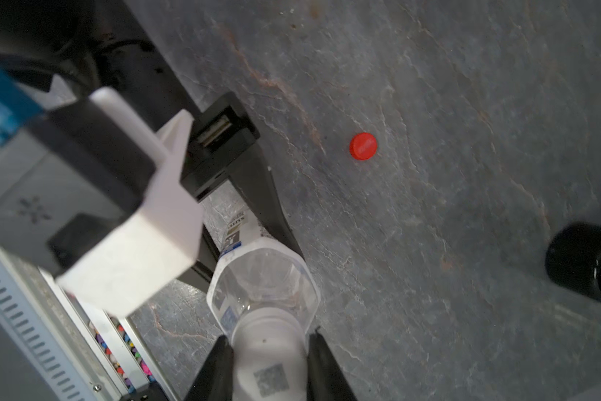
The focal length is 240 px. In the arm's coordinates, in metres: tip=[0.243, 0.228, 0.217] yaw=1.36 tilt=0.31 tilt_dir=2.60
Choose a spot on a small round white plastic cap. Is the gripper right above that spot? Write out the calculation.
Small round white plastic cap: pixel (270, 369)
Going straight down, the gripper lands at: (267, 351)
Offset right in the image ~ 0.000 m
Offset up in the image ~ -0.001 m
Image right, in the arm's axes = (cos(yaw), sin(yaw)) = (cos(1.36), sin(1.36)) = (0.209, 0.978)
Image up, in the arm's axes = (-sin(yaw), cos(yaw)) = (-0.978, 0.209)
Move = offset right * image right + offset up * image up = 0.000 * (0.209, 0.978) + (-0.001) * (-0.978, 0.209) = (0.001, 0.000) m
New position = tip + move = (0.243, 0.228) + (0.001, 0.000) = (0.244, 0.228) m
Distance to move = sqrt(0.001**2 + 0.000**2) = 0.001 m
Lined up (within 0.02 m)? 0.001 < 0.02, so yes
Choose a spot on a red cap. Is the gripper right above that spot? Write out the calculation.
Red cap: pixel (364, 144)
Going straight down, the gripper lands at: (267, 351)
Offset right in the image ~ 0.132 m
Offset up in the image ~ 0.091 m
Image right, in the arm's axes = (cos(yaw), sin(yaw)) = (cos(1.36), sin(1.36)) = (0.209, 0.978)
Image up, in the arm's axes = (-sin(yaw), cos(yaw)) = (-0.978, 0.209)
Move = offset right * image right + offset up * image up = 0.132 * (0.209, 0.978) + 0.091 * (-0.978, 0.209) = (-0.061, 0.148) m
New position = tip + move = (0.243, 0.228) + (-0.061, 0.148) = (0.182, 0.376) m
Distance to move = sqrt((-0.061)**2 + 0.148**2) = 0.160 m
Lined up (within 0.02 m)? 0.160 >= 0.02, so no
